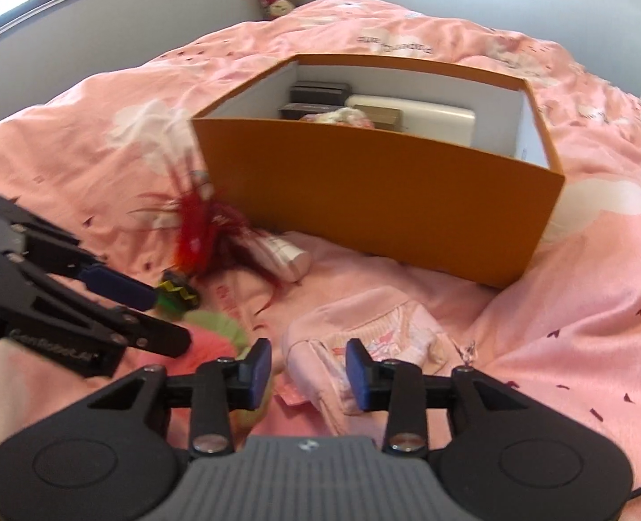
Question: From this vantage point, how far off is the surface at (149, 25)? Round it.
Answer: I'd say 124 cm.

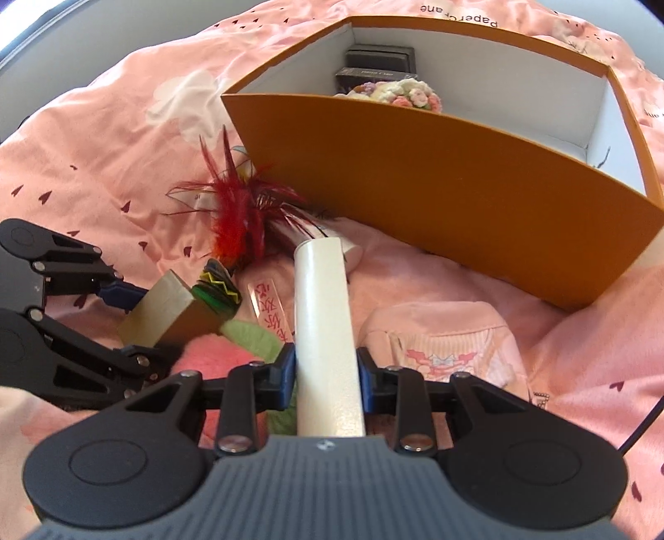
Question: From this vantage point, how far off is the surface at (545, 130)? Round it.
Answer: I'd say 26 cm.

